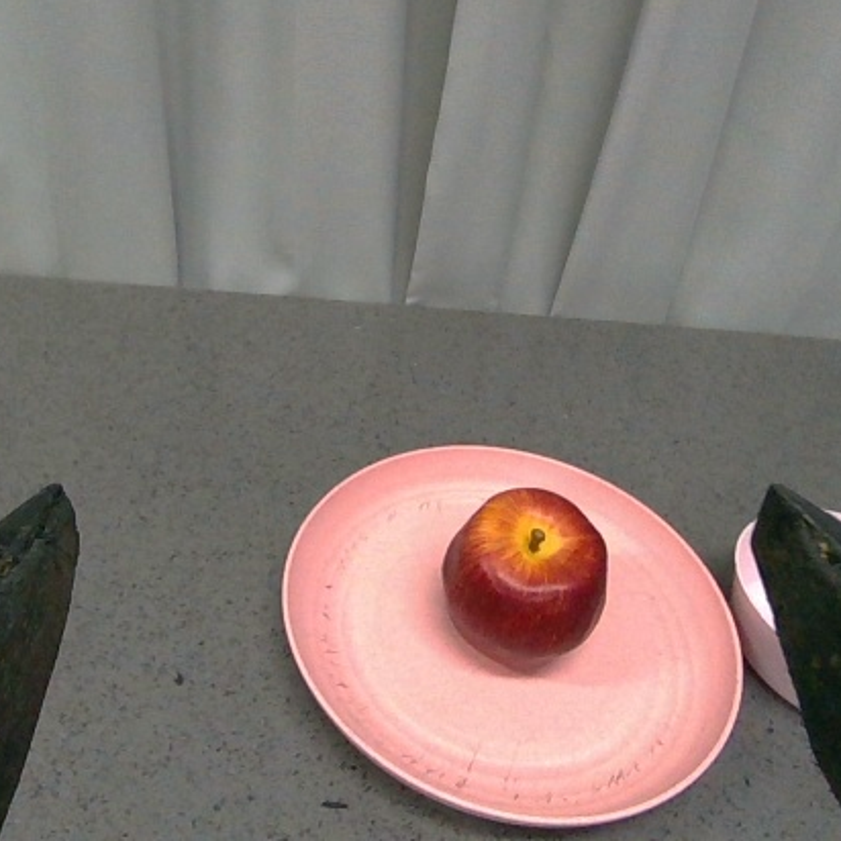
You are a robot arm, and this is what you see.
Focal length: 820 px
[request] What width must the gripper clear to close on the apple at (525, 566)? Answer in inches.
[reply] 3.2 in
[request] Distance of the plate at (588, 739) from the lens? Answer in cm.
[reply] 37.8 cm
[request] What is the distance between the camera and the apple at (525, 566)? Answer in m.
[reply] 0.373 m
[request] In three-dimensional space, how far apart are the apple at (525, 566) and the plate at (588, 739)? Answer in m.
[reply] 0.089 m
